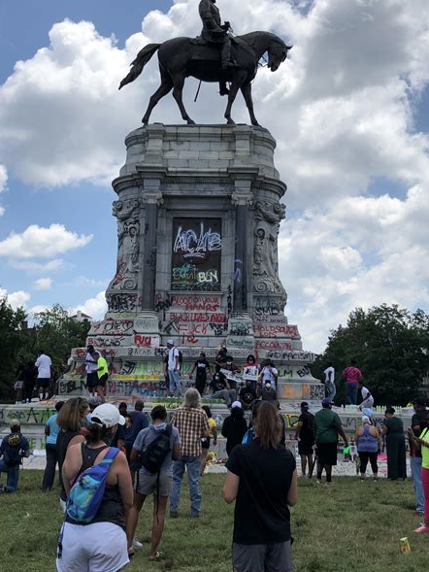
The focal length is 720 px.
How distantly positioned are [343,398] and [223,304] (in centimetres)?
4676

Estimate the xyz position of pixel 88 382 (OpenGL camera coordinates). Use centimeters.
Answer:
(-391, -299, -2236)

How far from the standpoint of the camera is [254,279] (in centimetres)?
2779

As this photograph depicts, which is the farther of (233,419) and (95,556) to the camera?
(233,419)

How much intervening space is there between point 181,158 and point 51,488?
58.1 feet

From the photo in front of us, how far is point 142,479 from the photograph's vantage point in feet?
28.4

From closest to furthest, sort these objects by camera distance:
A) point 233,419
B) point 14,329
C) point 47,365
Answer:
point 233,419, point 47,365, point 14,329

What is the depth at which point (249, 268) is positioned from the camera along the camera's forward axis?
2743 cm

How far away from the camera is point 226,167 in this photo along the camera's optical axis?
2805 centimetres

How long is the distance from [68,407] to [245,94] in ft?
80.5

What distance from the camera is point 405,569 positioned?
26.0 feet

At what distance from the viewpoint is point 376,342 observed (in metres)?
66.0

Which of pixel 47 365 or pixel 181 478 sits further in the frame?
pixel 47 365

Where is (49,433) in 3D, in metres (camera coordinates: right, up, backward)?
(-3.01, -2.68, -13.05)

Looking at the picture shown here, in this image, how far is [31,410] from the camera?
70.1 ft

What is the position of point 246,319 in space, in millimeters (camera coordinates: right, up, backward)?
(1154, -1207, -26313)

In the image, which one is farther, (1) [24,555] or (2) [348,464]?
(2) [348,464]

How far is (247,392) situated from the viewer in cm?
2101

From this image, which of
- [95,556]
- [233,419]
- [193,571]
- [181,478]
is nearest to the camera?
[95,556]

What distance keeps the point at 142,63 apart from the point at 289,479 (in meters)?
27.4

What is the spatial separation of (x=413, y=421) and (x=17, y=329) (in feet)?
169

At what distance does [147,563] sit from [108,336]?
1876 centimetres

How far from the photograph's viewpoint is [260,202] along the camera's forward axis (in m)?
28.5
